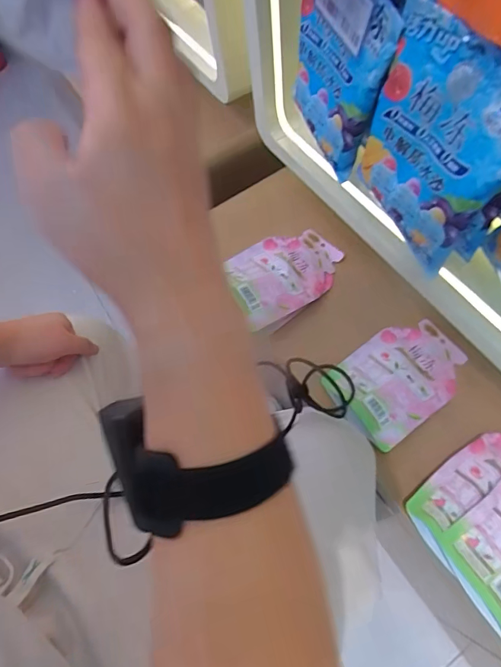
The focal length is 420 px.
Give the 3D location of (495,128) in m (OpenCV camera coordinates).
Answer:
(0.201, -0.168, 0.331)

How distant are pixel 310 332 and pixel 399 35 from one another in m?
0.426

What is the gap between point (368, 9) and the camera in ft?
1.238

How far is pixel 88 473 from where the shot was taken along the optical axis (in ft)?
1.523

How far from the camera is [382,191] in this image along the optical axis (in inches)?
18.37

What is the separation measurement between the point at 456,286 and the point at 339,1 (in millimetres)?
329

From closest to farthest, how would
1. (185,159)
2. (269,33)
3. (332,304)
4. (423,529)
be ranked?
(185,159), (423,529), (269,33), (332,304)

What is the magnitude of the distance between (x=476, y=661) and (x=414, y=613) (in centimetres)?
12.0

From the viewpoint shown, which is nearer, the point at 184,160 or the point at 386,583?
the point at 184,160

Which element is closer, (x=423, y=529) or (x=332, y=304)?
(x=423, y=529)

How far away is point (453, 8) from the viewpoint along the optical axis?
320 millimetres

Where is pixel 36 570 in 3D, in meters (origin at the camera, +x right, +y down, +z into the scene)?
(-0.161, 0.178, 0.337)

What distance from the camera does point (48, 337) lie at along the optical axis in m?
0.496

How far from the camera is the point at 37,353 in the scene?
494 mm

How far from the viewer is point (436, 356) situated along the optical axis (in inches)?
23.46

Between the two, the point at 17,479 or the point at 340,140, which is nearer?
the point at 17,479

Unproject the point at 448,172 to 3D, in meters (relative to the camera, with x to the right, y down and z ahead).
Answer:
(0.185, -0.151, 0.382)

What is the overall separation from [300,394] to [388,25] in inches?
15.62

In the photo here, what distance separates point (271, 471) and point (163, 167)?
0.135 m

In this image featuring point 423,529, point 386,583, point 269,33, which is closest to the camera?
point 423,529

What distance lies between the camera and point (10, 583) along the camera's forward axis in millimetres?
333

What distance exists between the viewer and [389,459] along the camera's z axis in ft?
1.895

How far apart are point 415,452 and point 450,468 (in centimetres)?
7.2
